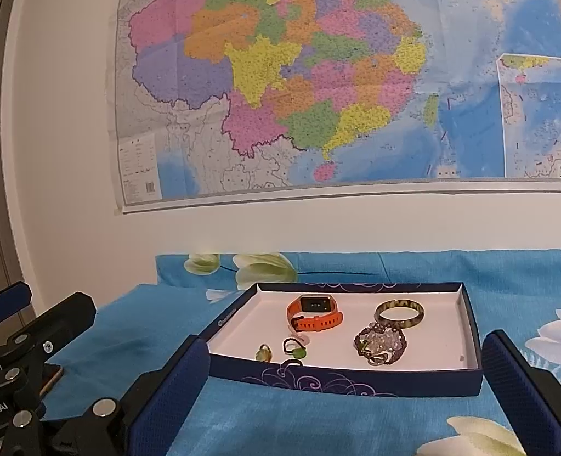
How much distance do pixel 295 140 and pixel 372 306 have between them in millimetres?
283

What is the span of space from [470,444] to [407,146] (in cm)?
40.0

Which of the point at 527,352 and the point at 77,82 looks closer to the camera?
the point at 527,352

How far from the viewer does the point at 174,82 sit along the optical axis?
606 millimetres

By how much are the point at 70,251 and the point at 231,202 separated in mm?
666

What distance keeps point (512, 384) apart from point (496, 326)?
0.311 m

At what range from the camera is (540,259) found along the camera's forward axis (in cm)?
38.8

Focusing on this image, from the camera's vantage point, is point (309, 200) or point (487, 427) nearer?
point (487, 427)

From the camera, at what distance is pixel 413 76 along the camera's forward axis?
0.428m

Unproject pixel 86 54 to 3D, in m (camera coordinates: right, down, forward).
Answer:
(-0.546, -0.461, 0.713)

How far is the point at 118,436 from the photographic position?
0.062 meters

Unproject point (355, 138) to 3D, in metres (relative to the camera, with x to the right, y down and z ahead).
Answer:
(0.110, -0.136, 0.488)

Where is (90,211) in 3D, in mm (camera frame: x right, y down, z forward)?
(-522, -49, 814)

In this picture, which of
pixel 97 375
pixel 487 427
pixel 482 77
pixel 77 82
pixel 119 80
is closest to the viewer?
pixel 487 427

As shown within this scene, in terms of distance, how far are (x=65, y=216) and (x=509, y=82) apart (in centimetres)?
112.9

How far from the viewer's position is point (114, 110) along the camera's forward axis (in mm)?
695

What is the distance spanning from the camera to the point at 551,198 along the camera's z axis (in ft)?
1.244

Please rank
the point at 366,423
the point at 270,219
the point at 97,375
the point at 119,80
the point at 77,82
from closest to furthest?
the point at 366,423 → the point at 97,375 → the point at 270,219 → the point at 119,80 → the point at 77,82

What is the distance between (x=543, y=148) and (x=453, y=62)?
0.186m

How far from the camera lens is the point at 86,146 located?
769mm

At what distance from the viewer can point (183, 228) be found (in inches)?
26.50

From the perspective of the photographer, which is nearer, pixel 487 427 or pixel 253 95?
pixel 487 427

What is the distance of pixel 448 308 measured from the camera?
0.384 metres
